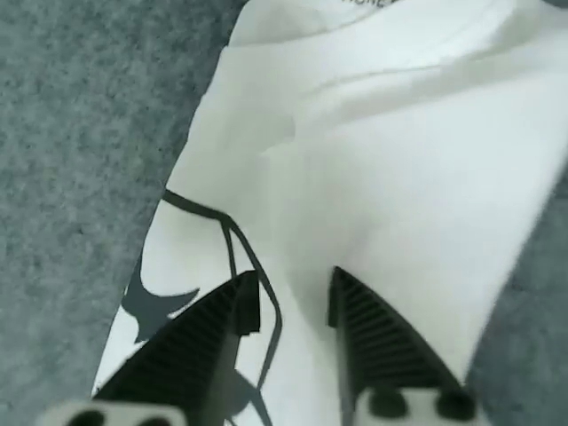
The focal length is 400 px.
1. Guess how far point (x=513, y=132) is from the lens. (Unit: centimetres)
About 13.5 cm from the camera.
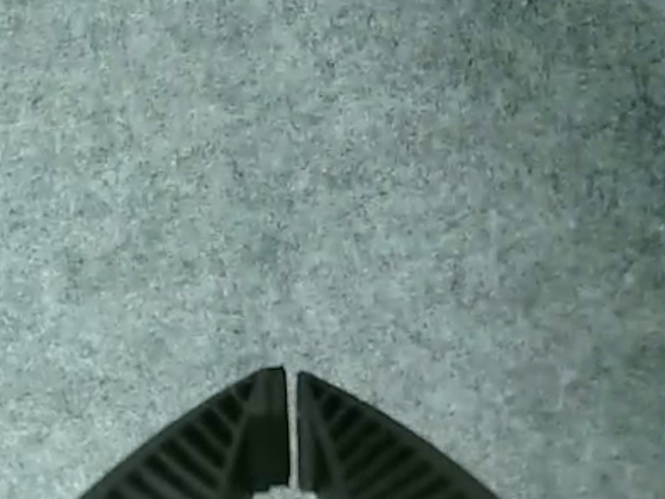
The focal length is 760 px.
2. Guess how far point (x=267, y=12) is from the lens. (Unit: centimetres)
About 26.3 cm from the camera.
